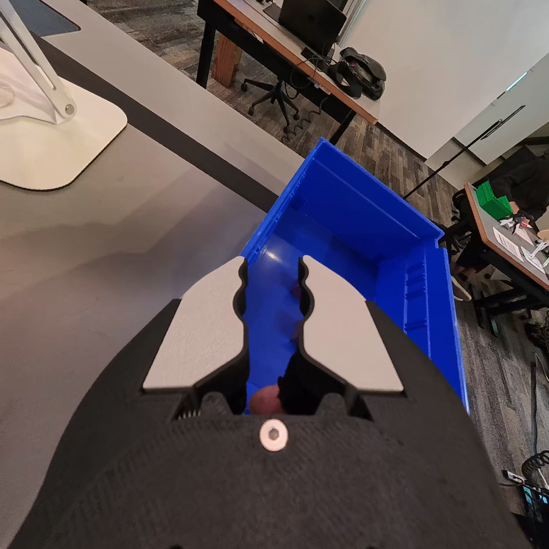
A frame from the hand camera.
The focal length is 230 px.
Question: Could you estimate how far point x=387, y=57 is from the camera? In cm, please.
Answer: It's 312.6 cm away.

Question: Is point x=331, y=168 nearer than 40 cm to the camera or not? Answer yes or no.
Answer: Yes

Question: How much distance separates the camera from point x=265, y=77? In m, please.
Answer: Somewhere near 2.835 m.

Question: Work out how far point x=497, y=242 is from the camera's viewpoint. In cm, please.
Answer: Point x=497, y=242 sits about 160.5 cm away.

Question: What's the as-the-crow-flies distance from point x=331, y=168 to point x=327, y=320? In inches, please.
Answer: 10.8 in or so.

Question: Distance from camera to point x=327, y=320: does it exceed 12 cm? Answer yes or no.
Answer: No

